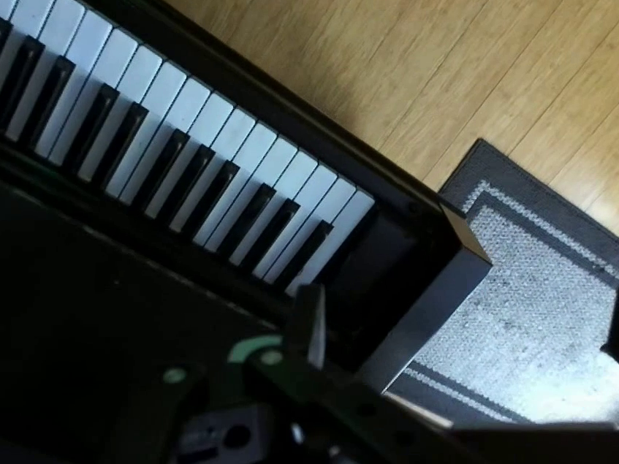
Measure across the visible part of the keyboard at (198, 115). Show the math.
True span ≈ 19.2 cm
Endpoints: (134, 221), (236, 54)
Span in the image = sqrt((236 - 134)^2 + (221 - 54)^2) = 196 px
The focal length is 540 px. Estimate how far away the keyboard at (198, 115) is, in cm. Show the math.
Distance from the camera = focal length * true span / span in the image = 540 * 19.2 / 196 = 52.9 cm
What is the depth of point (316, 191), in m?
0.543
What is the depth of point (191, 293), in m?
0.501
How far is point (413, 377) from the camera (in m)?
1.558
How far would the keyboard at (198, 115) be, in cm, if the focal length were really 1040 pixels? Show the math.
Distance from the camera = focal length * true span / span in the image = 1040 * 19.2 / 196 = 101.9 cm
